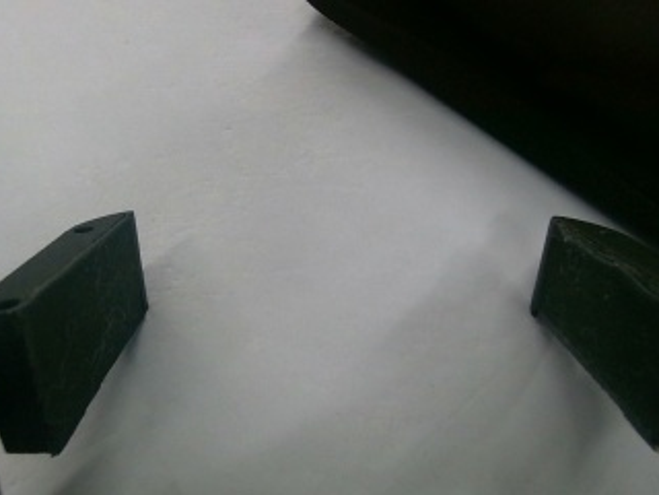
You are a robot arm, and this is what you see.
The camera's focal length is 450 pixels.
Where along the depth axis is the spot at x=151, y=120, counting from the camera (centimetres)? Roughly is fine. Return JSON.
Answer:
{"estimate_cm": 12}
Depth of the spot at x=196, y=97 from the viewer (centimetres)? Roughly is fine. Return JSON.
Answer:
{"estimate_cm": 12}
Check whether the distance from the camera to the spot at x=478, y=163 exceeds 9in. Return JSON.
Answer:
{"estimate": false}
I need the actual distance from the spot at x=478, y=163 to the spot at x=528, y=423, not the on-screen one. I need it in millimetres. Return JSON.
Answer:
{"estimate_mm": 65}
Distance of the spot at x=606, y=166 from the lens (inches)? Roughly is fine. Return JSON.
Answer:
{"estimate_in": 4}
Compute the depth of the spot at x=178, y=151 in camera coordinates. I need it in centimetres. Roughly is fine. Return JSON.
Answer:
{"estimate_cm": 12}
